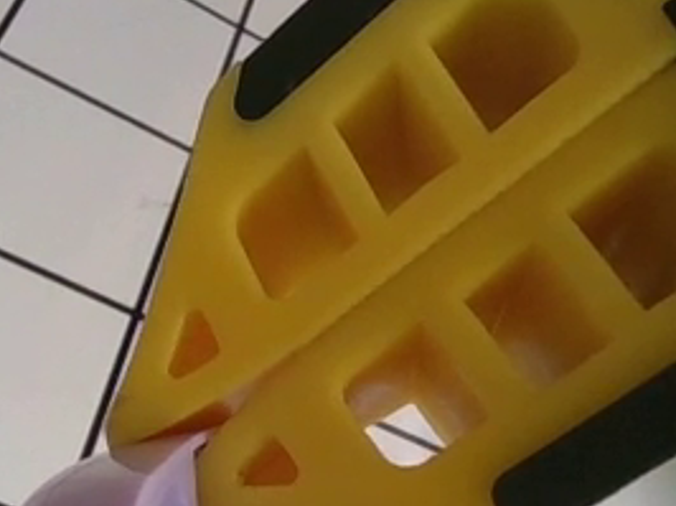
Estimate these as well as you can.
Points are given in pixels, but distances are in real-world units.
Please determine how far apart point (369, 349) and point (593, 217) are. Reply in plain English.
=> 2.2cm or so.
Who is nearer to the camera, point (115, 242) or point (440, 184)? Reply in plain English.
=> Closer: point (440, 184)
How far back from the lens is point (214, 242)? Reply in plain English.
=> Looks like 9.4cm.
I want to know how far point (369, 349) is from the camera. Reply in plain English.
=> I'd say 8.8cm.
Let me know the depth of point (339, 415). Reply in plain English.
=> Approximately 8.8cm.
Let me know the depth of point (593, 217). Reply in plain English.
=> Close to 8.6cm.
